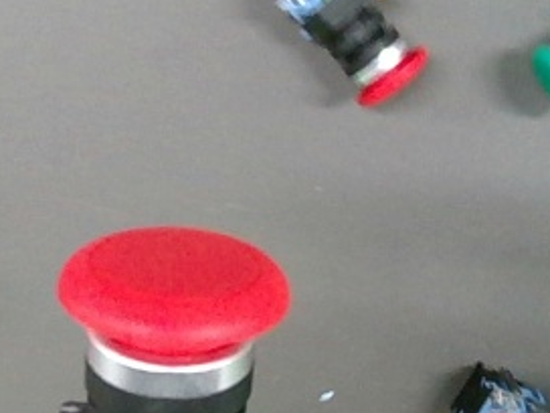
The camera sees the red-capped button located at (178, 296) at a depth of 13 cm.
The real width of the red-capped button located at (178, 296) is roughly 4 cm.
